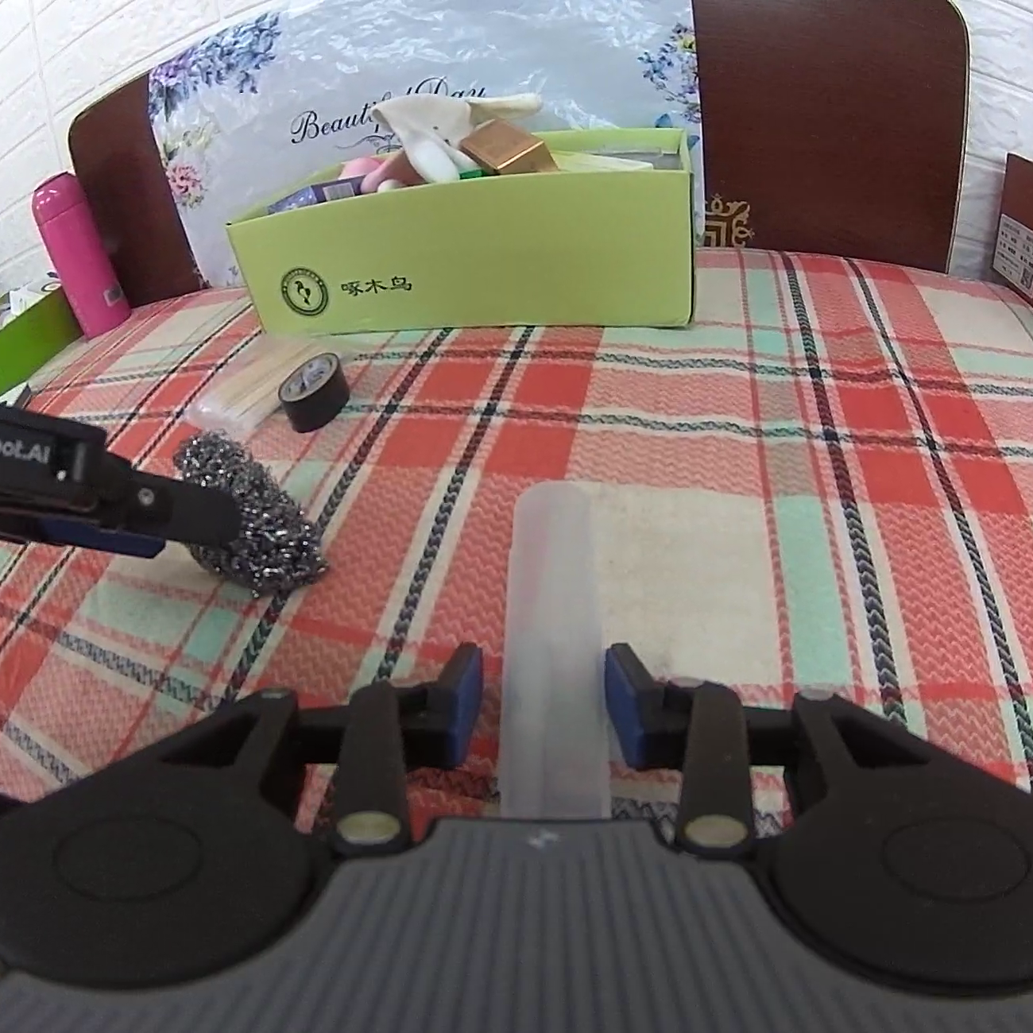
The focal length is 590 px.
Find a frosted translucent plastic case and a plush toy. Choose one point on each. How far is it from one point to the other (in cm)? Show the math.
Frosted translucent plastic case: at (552, 636), depth ≈ 13.6 cm
Plush toy: at (445, 128), depth ≈ 31.8 cm
Difference in the image plane ≈ 28.6 cm
Depth difference = 31.8 - 13.6 = 18.2 cm
Straight-line distance = sqrt(difference in the image plane^2 + depth difference^2) = sqrt(28.6^2 + 18.2^2) = 33.9 cm
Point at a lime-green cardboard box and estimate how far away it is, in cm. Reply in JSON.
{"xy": [461, 263], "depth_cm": 30.0}
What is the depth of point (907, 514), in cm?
19.9
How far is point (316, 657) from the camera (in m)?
0.180
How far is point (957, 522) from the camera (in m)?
0.192
